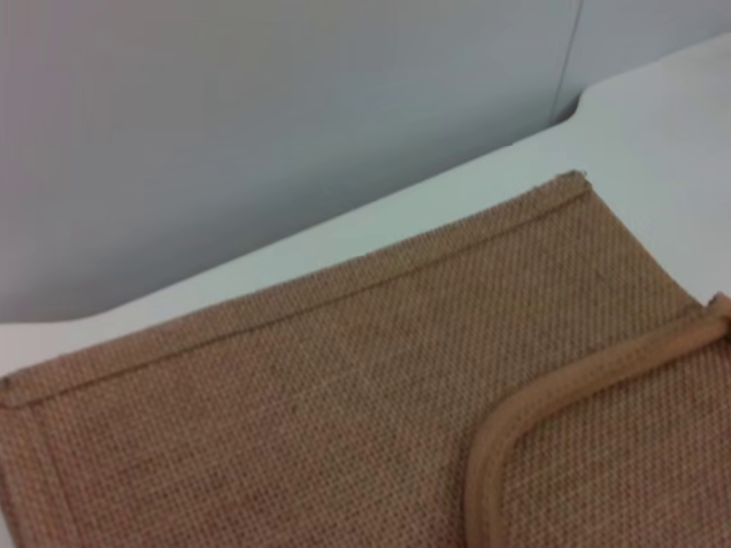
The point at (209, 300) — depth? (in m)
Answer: ~0.305 metres
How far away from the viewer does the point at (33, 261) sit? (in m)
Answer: ~0.289 metres
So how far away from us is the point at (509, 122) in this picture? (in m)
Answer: ~0.440 metres
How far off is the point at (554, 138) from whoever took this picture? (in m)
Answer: ~0.419 metres
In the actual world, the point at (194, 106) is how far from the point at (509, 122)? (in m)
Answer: ~0.220 metres
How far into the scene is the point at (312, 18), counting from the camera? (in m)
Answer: ~0.302 metres
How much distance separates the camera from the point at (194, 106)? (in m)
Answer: ~0.291 metres
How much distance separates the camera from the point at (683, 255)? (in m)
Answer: ~0.343 metres
